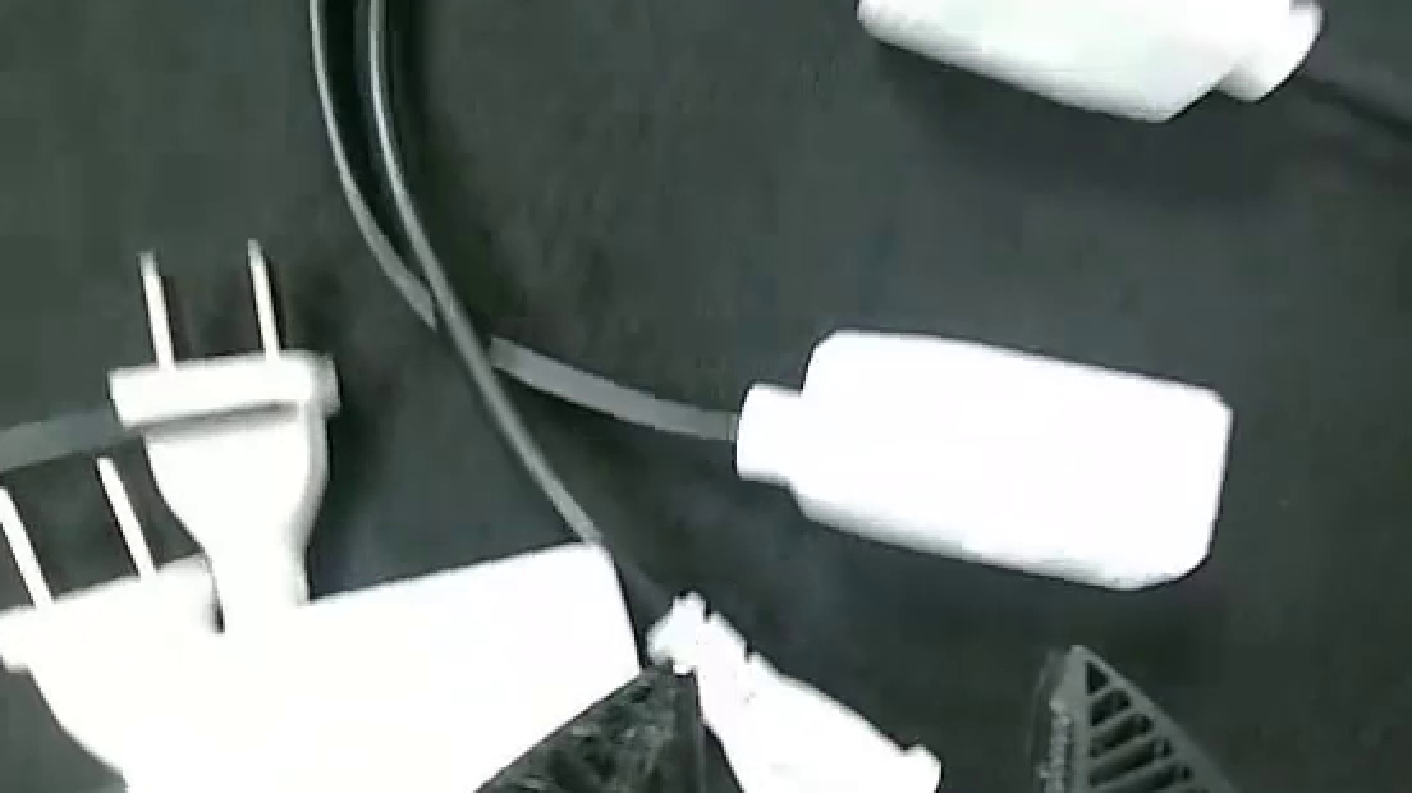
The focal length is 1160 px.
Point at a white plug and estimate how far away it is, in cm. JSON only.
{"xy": [241, 479], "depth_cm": 14.1}
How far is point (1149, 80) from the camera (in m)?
0.148
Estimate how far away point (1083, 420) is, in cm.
13.5
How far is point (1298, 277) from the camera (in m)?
0.160
